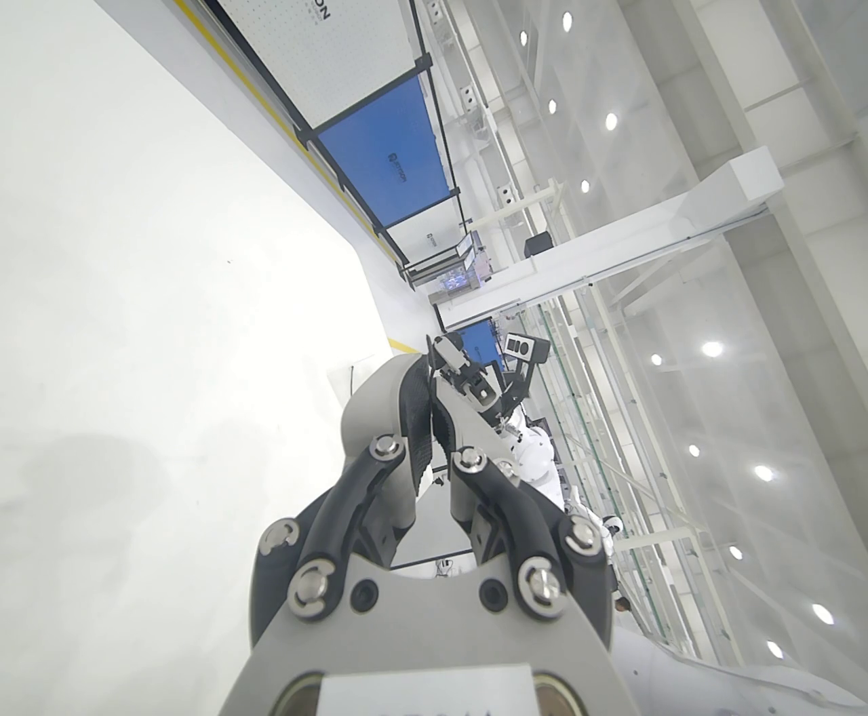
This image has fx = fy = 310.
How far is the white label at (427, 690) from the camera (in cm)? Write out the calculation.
True size ≈ 3.5 cm
Opposite edges: (321, 690), (534, 690)
Apparent size = 534 - 321 = 213 px
Depth = focal length * true size / apparent size = 310 * 3.5 / 213 = 5.1 cm
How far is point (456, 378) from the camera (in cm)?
42.3
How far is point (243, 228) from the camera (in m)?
0.359
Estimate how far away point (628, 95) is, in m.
2.892
